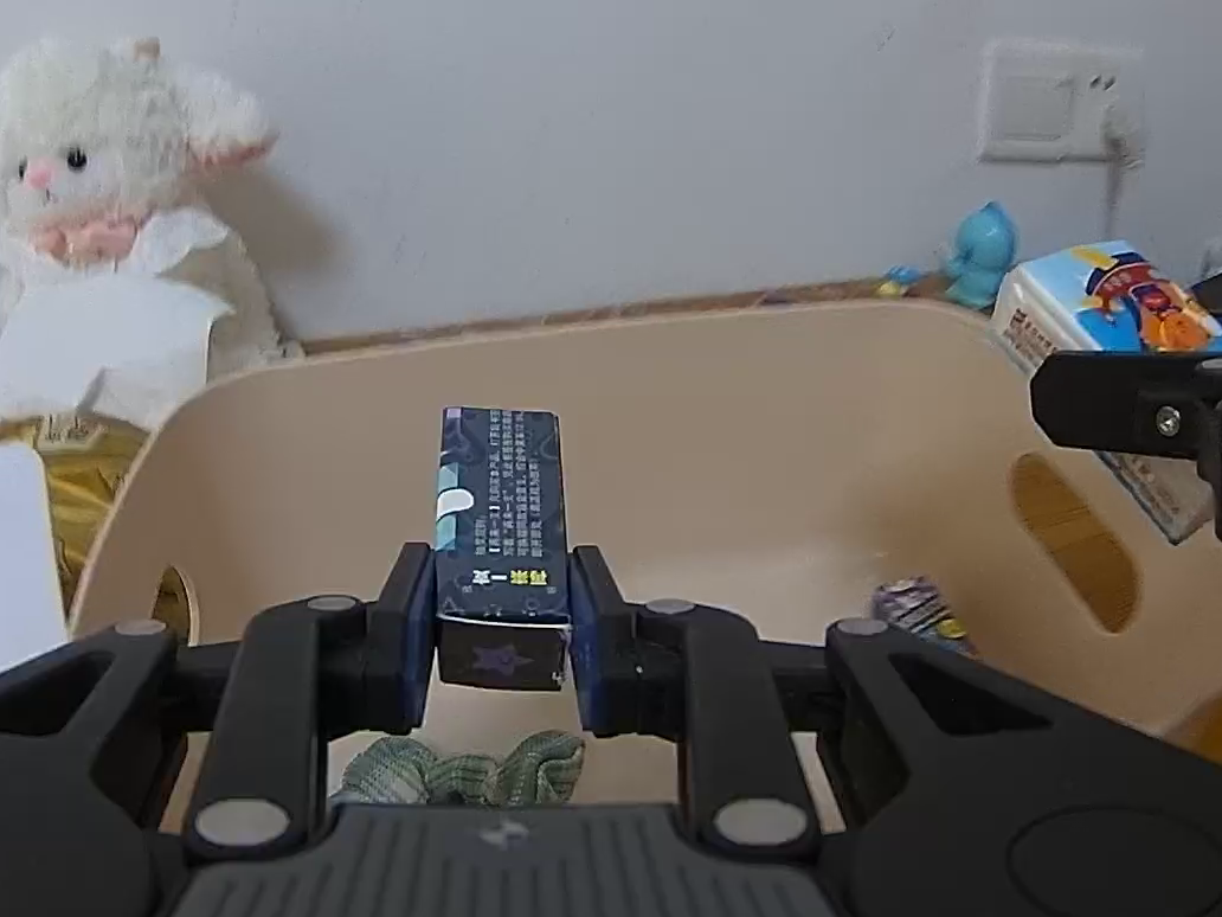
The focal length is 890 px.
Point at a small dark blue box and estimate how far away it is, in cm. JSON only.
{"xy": [503, 518], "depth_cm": 14.3}
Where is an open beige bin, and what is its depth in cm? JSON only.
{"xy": [740, 361], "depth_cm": 31.5}
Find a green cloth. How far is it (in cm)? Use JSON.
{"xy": [468, 773], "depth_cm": 23.8}
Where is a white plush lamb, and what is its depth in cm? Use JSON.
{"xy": [113, 219], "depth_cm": 40.2}
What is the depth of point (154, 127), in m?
0.402
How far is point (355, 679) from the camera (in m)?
0.098
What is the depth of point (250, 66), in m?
0.484
